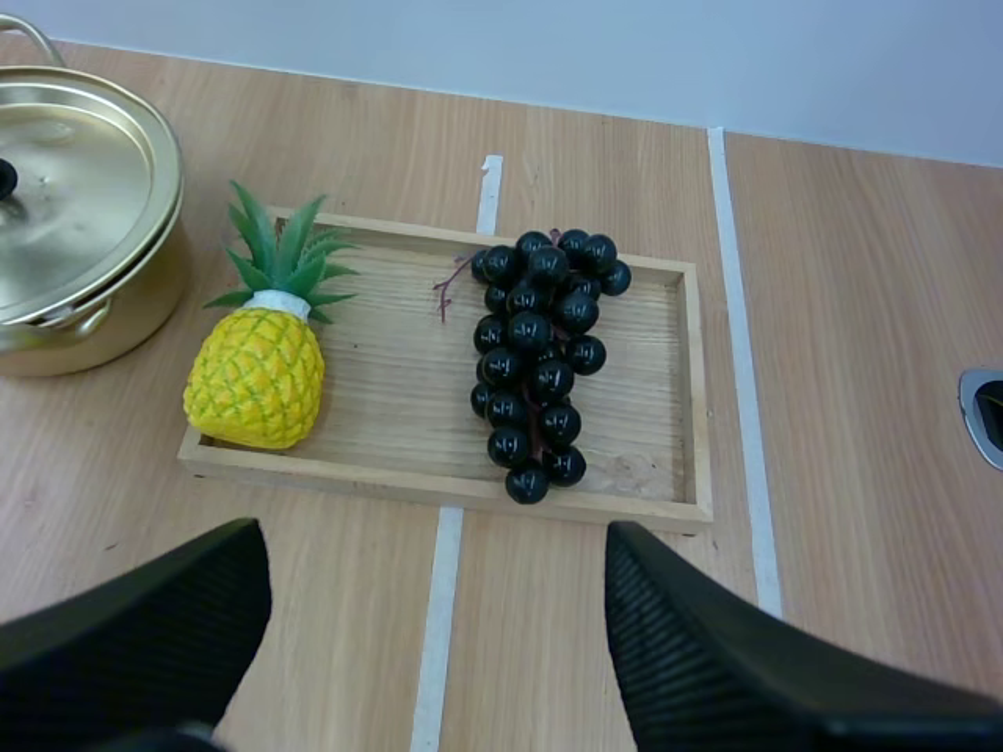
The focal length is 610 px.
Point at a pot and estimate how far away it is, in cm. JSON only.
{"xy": [91, 184], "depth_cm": 29.6}
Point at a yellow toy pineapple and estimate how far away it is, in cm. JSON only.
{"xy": [256, 379], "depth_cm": 26.5}
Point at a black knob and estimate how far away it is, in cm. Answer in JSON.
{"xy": [8, 176], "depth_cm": 28.5}
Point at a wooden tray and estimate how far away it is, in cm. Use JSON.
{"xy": [398, 434], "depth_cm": 32.0}
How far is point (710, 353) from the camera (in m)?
0.370
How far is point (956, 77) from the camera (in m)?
0.411
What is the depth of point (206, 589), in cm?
9.4
